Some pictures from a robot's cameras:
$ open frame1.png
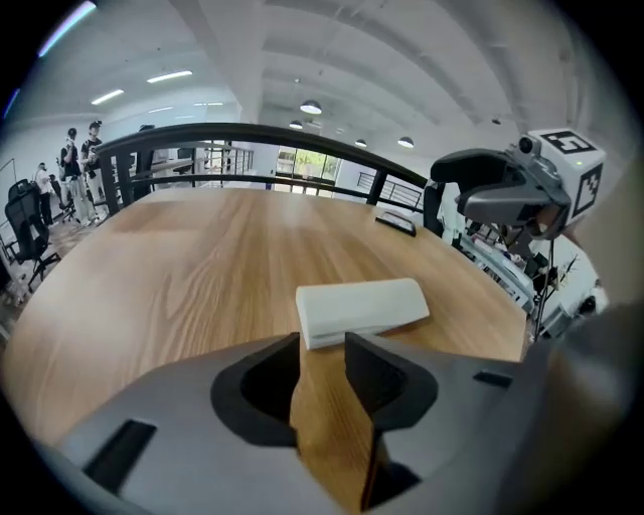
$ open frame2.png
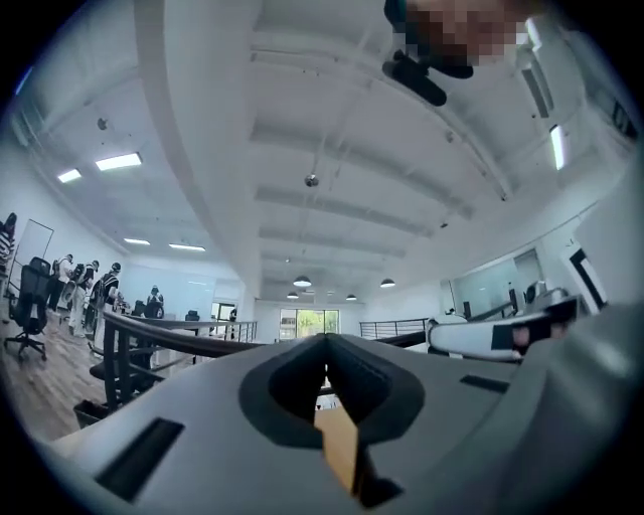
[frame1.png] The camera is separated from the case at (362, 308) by 15 cm.
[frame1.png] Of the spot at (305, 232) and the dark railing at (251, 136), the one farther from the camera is the dark railing at (251, 136).
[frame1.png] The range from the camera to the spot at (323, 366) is 12 cm.
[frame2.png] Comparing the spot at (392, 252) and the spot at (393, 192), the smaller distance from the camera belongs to the spot at (393, 192).
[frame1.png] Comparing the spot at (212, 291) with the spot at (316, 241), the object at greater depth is the spot at (316, 241).
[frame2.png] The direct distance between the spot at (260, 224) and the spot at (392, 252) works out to 461 cm.
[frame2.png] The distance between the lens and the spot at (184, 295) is 368 cm.
